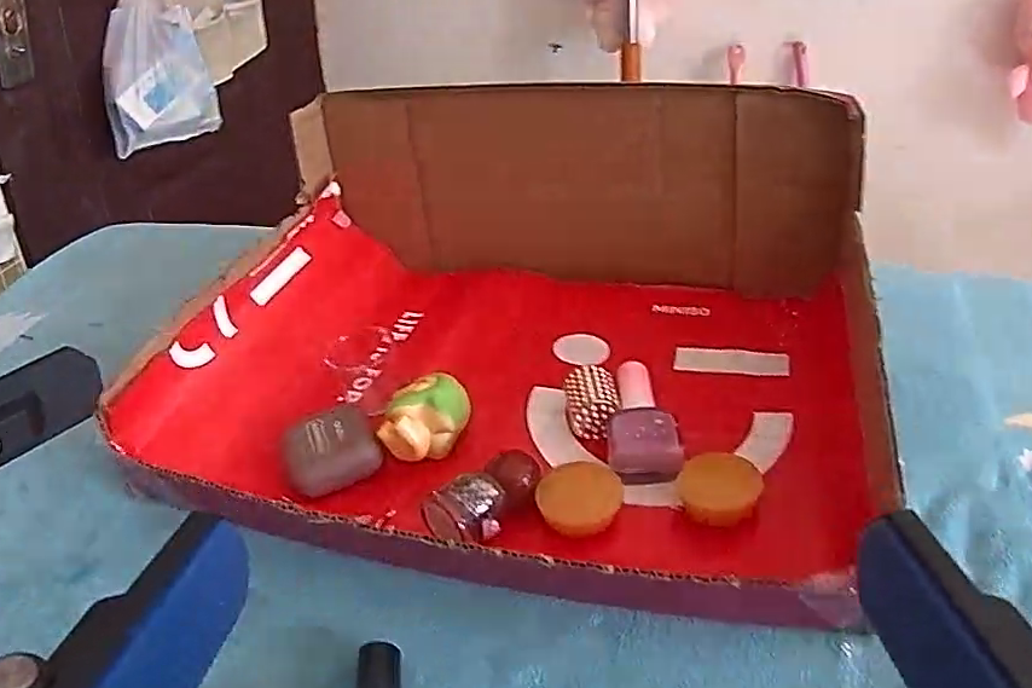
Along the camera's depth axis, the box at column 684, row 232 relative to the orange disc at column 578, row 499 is farther.
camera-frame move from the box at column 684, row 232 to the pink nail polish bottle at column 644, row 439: 4.2 cm to the left, 10.8 cm down and 13.1 cm back
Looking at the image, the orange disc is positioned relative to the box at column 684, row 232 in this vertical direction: down.
